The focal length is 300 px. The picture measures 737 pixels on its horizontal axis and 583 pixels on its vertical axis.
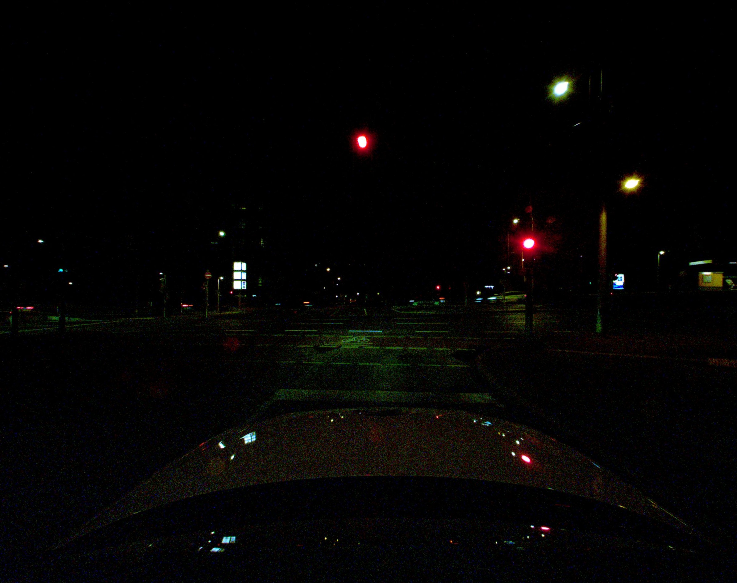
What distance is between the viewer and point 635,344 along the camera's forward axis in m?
8.17

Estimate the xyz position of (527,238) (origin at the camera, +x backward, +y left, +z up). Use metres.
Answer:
(-8.55, -4.56, 1.51)

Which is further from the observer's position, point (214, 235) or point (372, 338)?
point (214, 235)

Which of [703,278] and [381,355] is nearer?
[381,355]

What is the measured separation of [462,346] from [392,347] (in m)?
2.20

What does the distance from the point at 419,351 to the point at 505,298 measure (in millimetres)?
30659

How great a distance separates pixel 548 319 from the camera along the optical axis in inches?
682

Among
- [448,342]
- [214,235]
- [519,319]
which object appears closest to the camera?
[448,342]

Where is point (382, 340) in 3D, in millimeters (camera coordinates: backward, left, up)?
(-10394, -503, -1693)

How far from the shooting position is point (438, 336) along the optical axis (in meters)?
11.5

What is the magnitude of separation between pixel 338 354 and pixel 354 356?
1.44 ft

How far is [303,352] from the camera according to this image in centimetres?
825

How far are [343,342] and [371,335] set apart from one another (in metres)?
1.95

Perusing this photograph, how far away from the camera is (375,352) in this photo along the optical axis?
8392mm

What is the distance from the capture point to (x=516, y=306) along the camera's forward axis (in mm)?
28337

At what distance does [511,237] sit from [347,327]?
141 feet

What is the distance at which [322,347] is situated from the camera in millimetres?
9187

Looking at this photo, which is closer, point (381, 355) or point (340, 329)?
point (381, 355)

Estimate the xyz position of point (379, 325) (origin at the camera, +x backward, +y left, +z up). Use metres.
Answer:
(-15.91, -0.56, -1.78)

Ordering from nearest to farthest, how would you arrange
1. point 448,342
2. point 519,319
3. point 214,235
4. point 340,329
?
point 448,342 → point 340,329 → point 519,319 → point 214,235

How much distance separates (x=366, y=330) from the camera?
1373 cm

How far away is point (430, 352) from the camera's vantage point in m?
8.36

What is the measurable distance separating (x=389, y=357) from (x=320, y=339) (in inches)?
154
